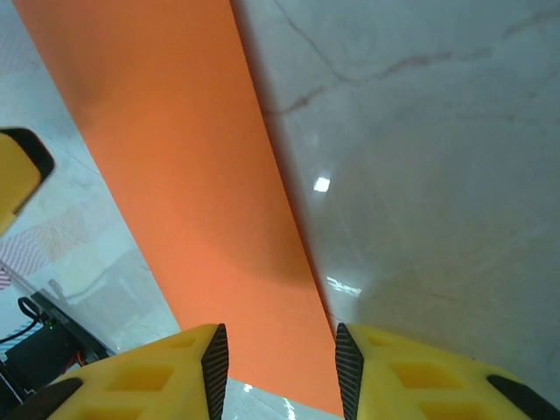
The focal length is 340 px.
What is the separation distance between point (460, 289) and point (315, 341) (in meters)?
0.055

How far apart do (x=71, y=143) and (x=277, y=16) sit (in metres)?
0.129

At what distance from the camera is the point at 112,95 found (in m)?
0.113

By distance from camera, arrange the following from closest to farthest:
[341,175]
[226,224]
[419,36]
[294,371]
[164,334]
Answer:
[419,36], [341,175], [226,224], [294,371], [164,334]

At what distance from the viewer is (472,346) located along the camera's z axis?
7.5 centimetres

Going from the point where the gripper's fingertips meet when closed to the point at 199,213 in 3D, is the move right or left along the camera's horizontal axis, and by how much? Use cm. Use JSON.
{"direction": "left", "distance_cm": 2.7}

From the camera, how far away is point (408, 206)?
68mm

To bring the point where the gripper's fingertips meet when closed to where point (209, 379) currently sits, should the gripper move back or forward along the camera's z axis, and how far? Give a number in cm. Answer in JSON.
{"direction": "back", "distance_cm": 1.9}

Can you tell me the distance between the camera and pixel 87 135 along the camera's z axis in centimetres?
14.0

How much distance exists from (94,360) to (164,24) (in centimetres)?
43.5

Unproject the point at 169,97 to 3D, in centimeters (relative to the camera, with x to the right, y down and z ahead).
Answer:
(-3.0, -3.2, 9.6)

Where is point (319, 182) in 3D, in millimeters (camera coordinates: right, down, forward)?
(10, -7, 78)

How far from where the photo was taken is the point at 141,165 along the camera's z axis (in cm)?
12.4

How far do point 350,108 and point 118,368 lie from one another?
6.7 centimetres

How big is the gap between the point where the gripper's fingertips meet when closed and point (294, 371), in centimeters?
4.6

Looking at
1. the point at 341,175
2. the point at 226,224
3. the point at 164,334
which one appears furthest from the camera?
the point at 164,334

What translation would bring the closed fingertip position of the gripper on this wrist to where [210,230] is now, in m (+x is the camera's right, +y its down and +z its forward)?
(-0.024, -0.029, 0.024)

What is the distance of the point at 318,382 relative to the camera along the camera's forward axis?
0.123 meters

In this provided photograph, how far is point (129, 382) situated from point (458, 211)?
0.234ft

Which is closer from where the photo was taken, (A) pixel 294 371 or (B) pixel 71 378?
(B) pixel 71 378

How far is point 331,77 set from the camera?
6.4 cm

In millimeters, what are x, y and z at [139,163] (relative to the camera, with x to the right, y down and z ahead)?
(-49, -17, 124)

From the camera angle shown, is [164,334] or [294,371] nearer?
[294,371]

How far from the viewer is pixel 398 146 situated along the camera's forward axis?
0.063 m

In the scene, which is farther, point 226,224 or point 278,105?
point 226,224

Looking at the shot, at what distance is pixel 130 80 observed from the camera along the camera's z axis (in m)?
0.102
